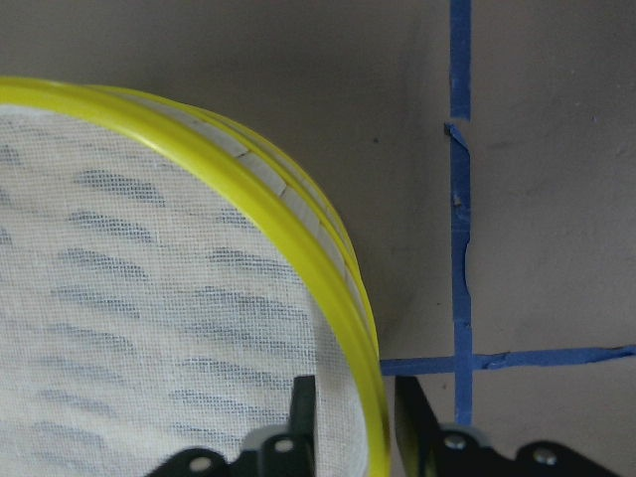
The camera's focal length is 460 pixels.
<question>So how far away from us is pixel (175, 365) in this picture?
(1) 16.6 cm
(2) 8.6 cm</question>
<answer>1</answer>
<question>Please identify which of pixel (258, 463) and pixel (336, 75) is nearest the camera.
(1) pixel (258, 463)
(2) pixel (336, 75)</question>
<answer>1</answer>
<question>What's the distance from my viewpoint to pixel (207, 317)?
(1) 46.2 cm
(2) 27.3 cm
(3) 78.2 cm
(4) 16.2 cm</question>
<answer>4</answer>
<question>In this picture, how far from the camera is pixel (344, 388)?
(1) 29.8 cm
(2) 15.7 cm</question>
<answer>2</answer>
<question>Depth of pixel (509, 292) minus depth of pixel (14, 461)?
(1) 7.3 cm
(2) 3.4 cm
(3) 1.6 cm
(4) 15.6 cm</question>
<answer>1</answer>
